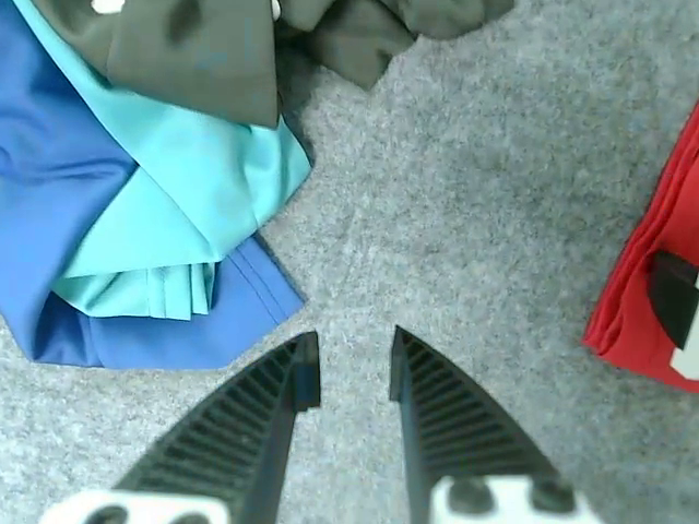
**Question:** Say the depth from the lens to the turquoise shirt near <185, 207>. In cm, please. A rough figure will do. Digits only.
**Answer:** 20

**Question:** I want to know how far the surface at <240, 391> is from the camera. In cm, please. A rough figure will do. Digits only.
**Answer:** 11

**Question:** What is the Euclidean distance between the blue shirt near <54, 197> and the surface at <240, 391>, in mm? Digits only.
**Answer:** 145

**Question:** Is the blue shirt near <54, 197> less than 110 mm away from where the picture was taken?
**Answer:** No

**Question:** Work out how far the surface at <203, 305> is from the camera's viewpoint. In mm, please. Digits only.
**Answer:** 232

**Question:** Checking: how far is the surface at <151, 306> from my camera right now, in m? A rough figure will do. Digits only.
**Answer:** 0.22

